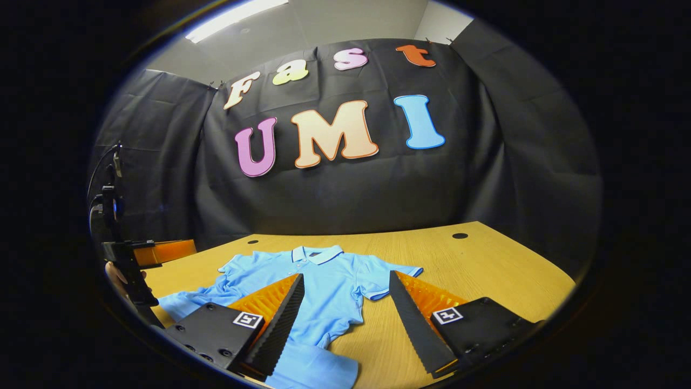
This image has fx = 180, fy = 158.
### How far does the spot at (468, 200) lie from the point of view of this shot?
Close to 62.0 centimetres.

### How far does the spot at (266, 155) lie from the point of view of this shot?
Close to 73.9 centimetres.

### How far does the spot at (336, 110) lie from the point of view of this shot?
Close to 69.3 centimetres.

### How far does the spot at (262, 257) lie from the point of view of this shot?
Close to 49.0 centimetres.

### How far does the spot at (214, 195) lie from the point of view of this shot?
Close to 80.9 centimetres.

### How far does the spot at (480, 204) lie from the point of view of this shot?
Close to 60.7 centimetres.

